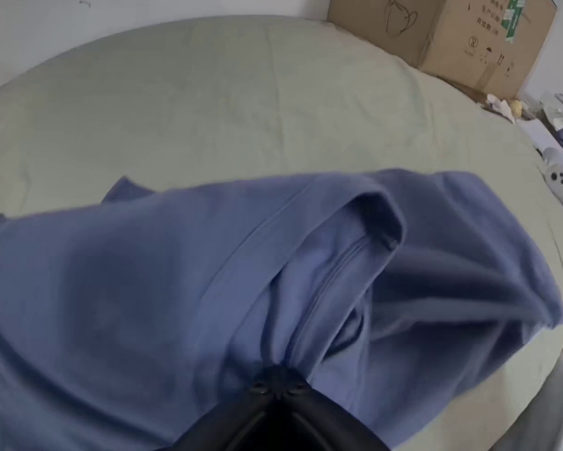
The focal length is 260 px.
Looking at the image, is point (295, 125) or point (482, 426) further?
point (295, 125)

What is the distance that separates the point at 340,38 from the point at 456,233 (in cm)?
70.0

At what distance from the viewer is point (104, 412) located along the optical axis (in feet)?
0.255

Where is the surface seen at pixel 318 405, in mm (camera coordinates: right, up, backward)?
(11, -55, -67)

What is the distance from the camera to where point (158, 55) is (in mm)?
390

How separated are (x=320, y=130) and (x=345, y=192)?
14.3 centimetres

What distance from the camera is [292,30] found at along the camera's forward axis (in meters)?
0.591

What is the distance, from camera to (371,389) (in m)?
0.109

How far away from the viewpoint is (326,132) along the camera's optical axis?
0.243m

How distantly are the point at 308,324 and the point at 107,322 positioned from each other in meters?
0.089

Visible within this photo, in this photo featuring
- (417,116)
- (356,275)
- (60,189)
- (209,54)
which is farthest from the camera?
(209,54)

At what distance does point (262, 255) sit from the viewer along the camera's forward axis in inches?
4.38

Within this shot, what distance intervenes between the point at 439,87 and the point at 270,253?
23.19 inches

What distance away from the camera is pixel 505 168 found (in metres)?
0.291

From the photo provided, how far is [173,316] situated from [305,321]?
55 mm

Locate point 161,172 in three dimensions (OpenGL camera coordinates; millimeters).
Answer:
(-92, 43, -187)

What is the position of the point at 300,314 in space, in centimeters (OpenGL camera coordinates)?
(0.8, -3.8, -10.7)

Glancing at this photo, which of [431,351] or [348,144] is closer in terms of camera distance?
[431,351]

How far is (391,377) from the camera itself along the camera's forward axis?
0.113 meters

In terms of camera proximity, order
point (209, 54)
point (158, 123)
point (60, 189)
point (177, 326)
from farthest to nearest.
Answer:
point (209, 54)
point (158, 123)
point (60, 189)
point (177, 326)

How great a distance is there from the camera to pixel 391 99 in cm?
33.6

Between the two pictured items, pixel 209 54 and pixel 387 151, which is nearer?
pixel 387 151

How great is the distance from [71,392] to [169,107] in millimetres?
271
